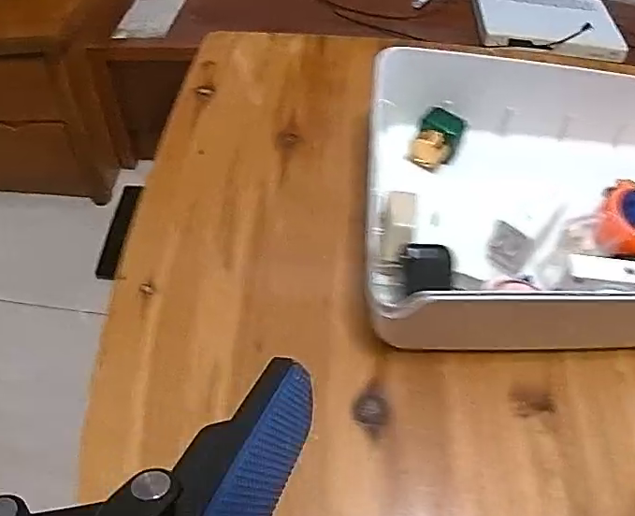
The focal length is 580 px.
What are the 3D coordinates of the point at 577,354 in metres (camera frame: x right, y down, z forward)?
(0.183, 0.072, 0.377)

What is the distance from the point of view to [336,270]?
1.400 ft

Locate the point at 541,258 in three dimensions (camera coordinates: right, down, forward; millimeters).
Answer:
(172, 1, 421)

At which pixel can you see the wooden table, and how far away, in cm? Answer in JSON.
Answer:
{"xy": [483, 479], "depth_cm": 33.3}

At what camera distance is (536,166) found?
482mm

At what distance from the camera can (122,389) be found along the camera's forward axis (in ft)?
1.232

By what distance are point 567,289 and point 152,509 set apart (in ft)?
1.139

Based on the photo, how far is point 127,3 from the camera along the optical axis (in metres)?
1.176

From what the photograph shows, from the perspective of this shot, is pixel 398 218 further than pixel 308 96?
No

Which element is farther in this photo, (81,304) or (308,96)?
(81,304)

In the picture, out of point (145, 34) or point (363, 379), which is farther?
point (145, 34)

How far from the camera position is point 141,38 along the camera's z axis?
1.090 metres

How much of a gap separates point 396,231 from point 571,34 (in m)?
0.910

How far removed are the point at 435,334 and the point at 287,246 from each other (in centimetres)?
14.1

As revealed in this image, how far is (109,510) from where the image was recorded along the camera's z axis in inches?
3.06

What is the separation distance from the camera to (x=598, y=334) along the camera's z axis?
0.350 m

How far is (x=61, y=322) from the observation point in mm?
1138

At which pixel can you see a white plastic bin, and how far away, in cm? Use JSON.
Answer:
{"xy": [576, 325], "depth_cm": 34.0}

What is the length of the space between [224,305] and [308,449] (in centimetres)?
12.0
